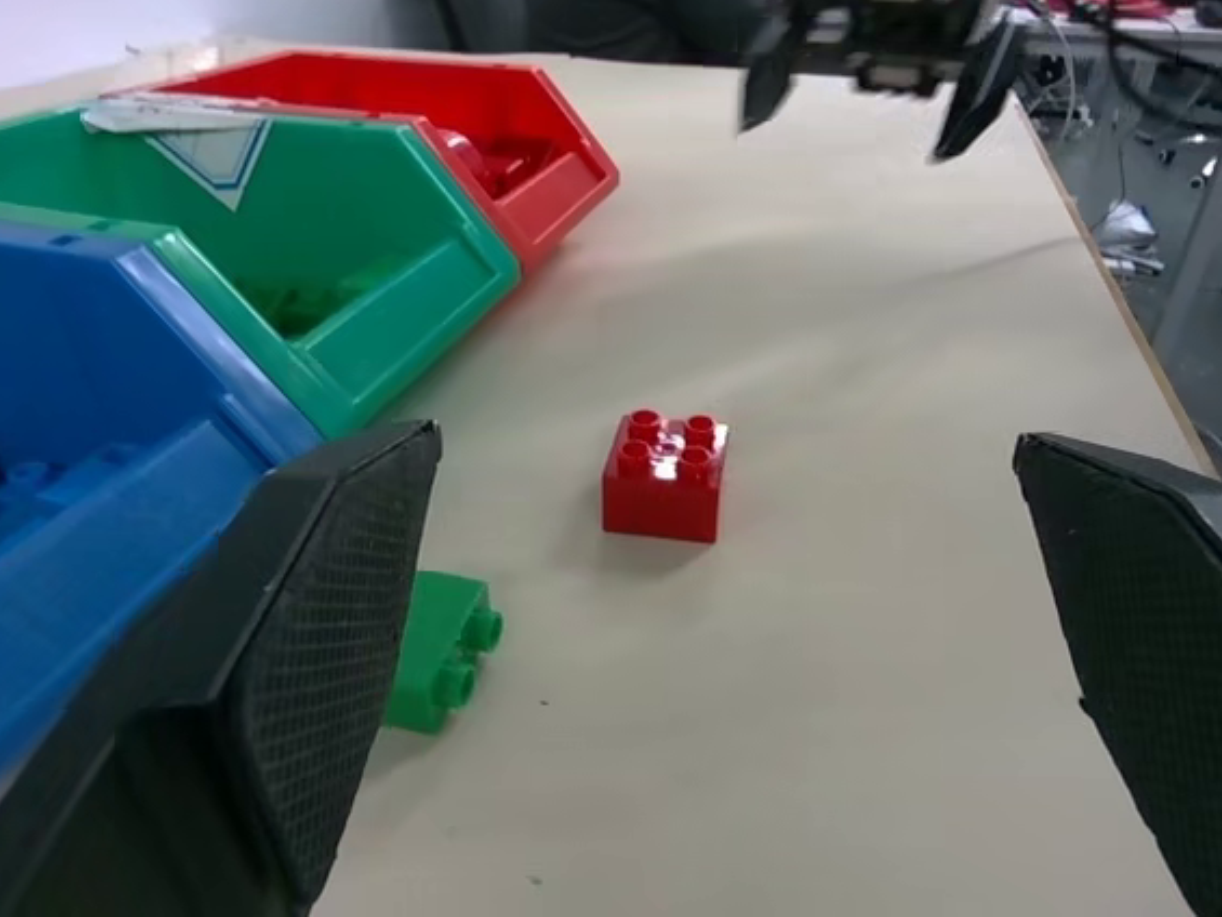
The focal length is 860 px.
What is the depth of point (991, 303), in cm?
35.3
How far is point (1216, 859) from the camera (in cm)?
6.6
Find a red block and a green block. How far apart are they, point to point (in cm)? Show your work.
Red block: at (665, 463), depth: about 22.5 cm
Green block: at (455, 626), depth: about 17.8 cm
Gap across the image: about 5.3 cm
Depth gap = 22.5 - 17.8 = 4.7 cm
Distance = sqrt(gap across the image^2 + depth gap^2) = sqrt(5.3^2 + 4.7^2) = 7.1 cm
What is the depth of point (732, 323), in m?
0.335
